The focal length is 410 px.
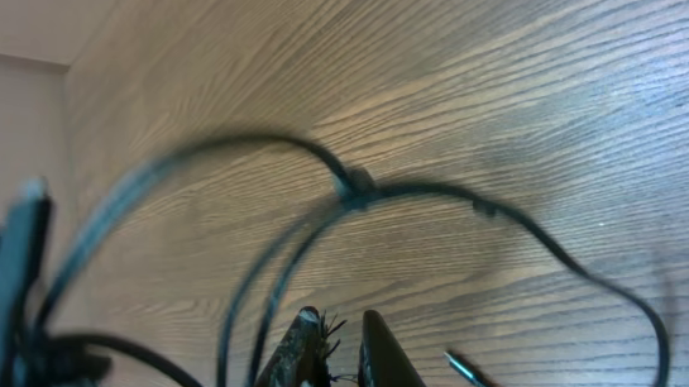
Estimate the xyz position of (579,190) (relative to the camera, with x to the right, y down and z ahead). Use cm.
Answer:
(15.3, -0.2, 26.3)

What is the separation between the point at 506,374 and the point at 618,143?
180 mm

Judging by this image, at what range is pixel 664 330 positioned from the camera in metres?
0.24

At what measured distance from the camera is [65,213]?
2.940ft

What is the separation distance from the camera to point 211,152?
1.786ft

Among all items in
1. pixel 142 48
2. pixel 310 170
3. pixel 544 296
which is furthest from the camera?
pixel 142 48

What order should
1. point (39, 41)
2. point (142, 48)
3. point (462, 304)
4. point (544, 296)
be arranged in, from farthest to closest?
point (39, 41) → point (142, 48) → point (462, 304) → point (544, 296)

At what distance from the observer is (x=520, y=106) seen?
0.28m

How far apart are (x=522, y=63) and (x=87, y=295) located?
97.0 cm

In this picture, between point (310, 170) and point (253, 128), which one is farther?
point (253, 128)

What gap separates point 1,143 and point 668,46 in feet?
3.56

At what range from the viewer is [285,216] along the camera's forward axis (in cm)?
45.4

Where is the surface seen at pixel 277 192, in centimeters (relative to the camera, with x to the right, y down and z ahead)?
(-7.5, -0.1, 46.0)

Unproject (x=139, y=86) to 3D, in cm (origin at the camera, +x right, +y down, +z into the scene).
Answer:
(-34.3, -17.9, 68.1)

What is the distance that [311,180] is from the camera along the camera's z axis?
0.42 metres

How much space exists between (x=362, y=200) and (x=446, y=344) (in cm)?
14.2

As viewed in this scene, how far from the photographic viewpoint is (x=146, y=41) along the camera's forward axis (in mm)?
659

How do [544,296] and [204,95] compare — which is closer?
[544,296]

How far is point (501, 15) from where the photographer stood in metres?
0.29

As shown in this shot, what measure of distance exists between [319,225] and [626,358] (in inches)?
10.62

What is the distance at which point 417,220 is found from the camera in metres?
0.34

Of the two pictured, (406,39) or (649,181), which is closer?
(649,181)

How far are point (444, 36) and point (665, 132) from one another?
6.41 inches
